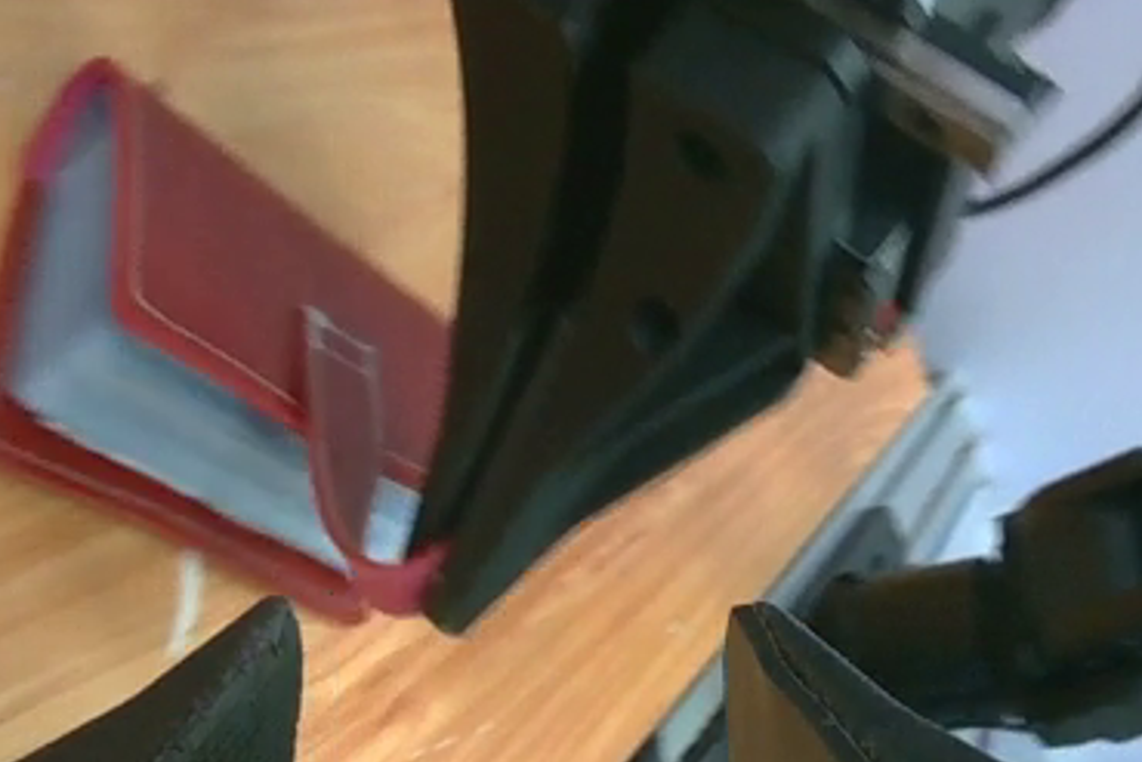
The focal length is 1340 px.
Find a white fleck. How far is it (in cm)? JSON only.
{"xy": [192, 563], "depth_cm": 26.7}
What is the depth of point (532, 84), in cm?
17.0
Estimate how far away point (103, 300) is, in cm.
22.8
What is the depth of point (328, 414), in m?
0.248
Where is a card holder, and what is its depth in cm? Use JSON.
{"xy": [211, 362], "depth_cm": 22.7}
